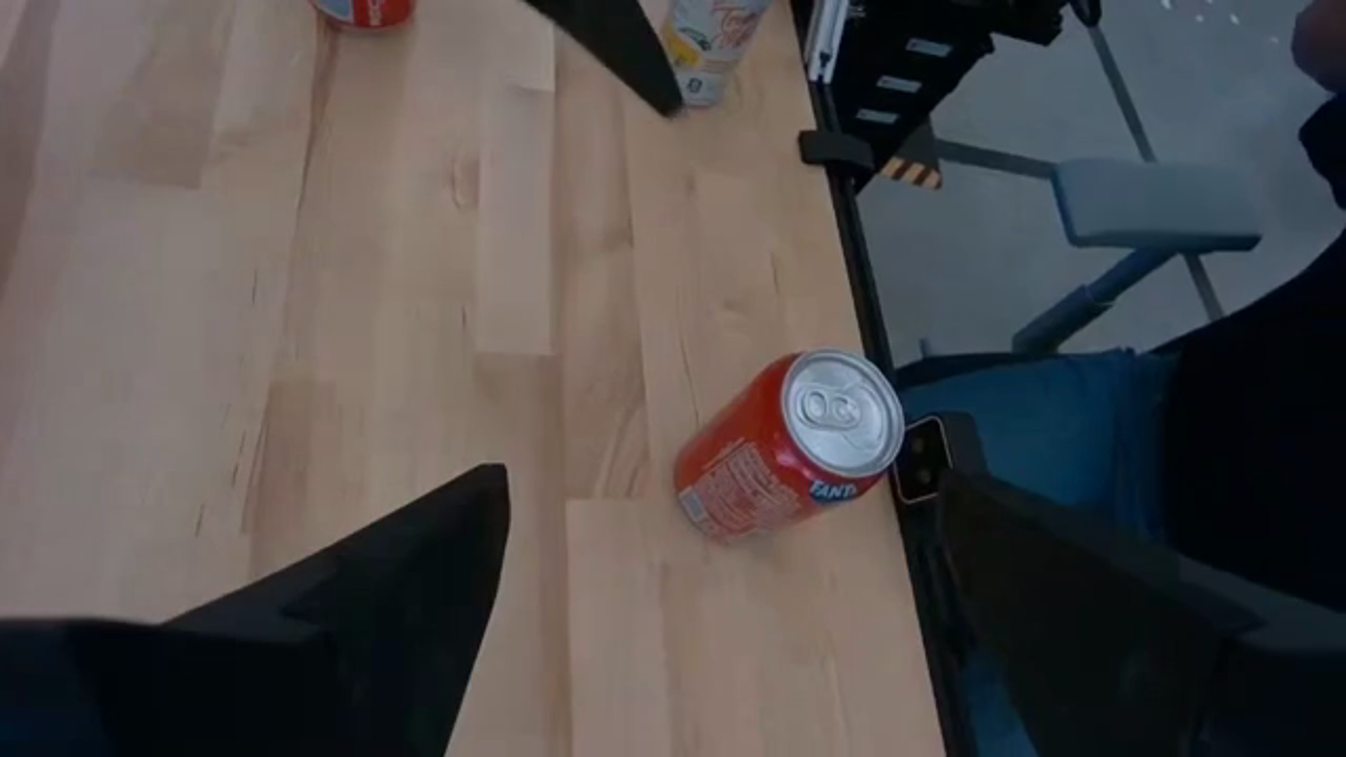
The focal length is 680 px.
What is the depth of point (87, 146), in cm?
33.7
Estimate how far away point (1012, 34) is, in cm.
62.7
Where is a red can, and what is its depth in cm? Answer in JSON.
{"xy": [791, 451], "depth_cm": 26.2}
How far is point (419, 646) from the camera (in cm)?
7.5
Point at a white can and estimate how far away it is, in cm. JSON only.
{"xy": [711, 32], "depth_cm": 41.9}
